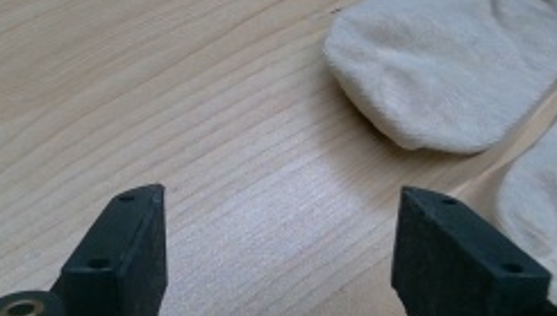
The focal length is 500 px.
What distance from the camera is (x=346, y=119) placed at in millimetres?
188

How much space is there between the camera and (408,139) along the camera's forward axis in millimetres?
173

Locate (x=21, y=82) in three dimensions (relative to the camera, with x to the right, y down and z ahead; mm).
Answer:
(-100, -29, 187)

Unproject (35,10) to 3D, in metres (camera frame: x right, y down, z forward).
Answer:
(-0.108, -0.066, 0.215)

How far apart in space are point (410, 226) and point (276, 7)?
0.154m

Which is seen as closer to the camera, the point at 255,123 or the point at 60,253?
the point at 60,253

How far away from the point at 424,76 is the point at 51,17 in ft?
0.521

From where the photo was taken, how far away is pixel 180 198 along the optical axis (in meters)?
0.160

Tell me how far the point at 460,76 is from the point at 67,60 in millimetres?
158

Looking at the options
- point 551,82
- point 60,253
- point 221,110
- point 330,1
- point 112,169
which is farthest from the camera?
point 330,1

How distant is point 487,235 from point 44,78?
6.73 inches

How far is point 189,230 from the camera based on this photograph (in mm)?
153

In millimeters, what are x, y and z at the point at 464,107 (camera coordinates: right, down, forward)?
(70, -19, 196)

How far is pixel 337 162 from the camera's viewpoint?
0.175 metres

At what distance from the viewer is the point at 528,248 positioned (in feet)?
0.516

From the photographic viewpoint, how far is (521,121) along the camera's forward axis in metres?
0.193

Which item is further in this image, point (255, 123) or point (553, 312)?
point (255, 123)

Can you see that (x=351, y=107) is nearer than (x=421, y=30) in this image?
Yes

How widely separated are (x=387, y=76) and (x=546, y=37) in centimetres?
8.3

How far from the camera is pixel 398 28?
0.211 metres

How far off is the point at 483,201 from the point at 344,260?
0.054 m

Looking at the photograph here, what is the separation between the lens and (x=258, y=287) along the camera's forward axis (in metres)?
0.144

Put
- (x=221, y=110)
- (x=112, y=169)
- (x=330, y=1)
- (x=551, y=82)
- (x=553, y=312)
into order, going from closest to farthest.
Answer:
1. (x=553, y=312)
2. (x=112, y=169)
3. (x=221, y=110)
4. (x=551, y=82)
5. (x=330, y=1)
